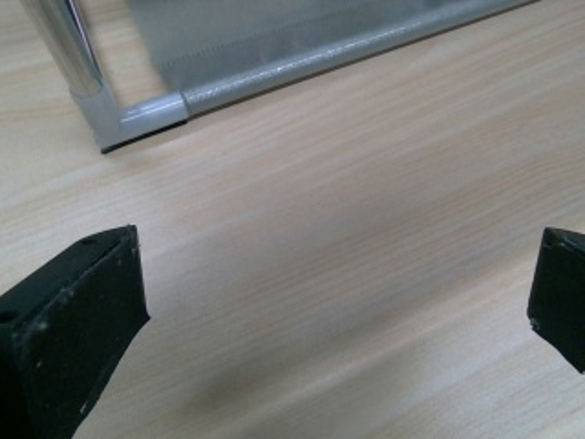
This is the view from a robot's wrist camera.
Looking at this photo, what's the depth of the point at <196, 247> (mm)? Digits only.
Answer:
140
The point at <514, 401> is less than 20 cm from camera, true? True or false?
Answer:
true
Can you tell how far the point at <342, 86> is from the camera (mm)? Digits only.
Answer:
173
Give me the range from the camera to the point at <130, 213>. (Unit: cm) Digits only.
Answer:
14.5
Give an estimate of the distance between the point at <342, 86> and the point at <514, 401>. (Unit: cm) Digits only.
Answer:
13.5
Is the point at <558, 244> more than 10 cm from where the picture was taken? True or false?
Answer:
false
